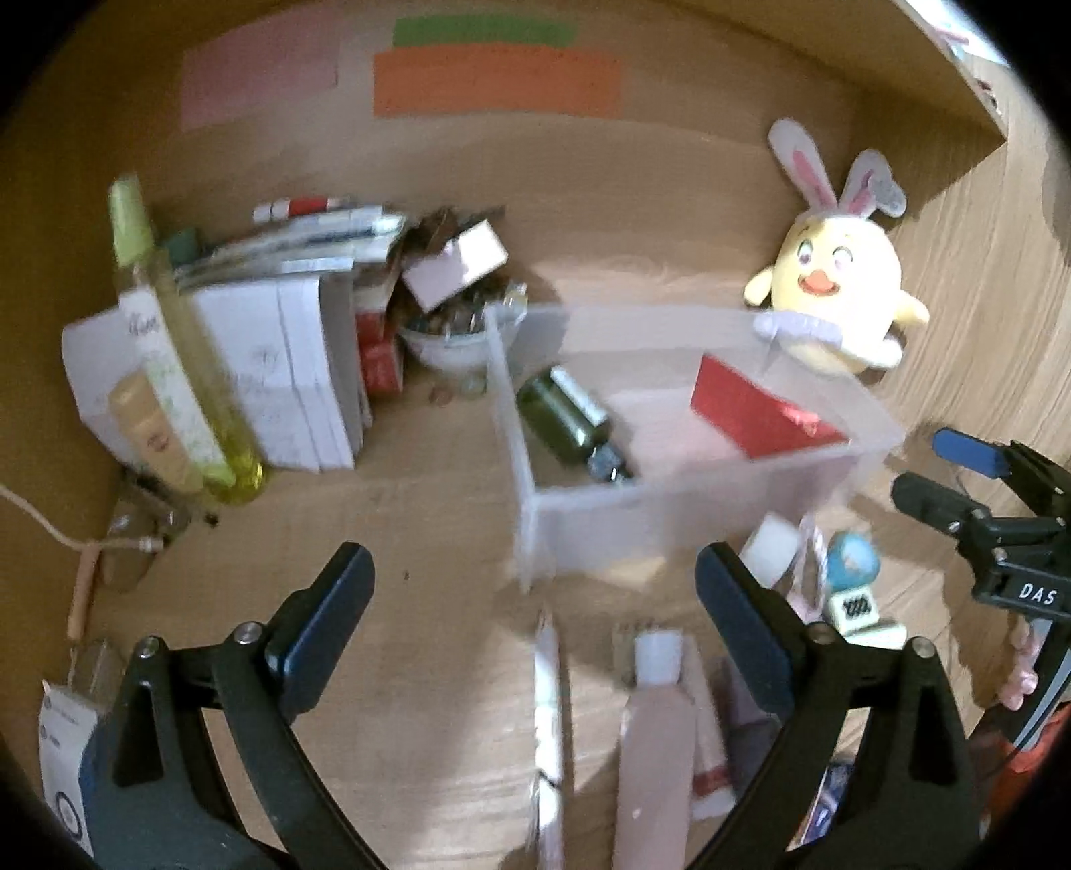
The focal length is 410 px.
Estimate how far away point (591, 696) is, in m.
0.16
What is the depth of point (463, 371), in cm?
31.1
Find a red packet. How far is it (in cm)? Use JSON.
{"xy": [756, 415], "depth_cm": 25.3}
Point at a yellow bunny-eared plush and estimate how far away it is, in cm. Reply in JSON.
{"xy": [839, 294], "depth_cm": 29.9}
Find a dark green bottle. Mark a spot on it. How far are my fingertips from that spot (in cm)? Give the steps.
Where the fingertips would meet: pixel (535, 541), depth ≈ 13.1 cm
Dark green bottle: pixel (569, 421), depth ≈ 23.5 cm
Ahead = object depth - fingertip depth = 23.5 - 13.1 = 10.4 cm
Right of the fingertips ≈ 2.0 cm
Down from the fingertips ≈ -4.2 cm
Total distance = √(ahead² + right² + down²) = √(10.4² + 2.0² + (-4.2)²) = 11.4 cm
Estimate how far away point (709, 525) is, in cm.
20.4
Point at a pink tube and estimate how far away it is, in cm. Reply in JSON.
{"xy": [652, 736], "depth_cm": 13.1}
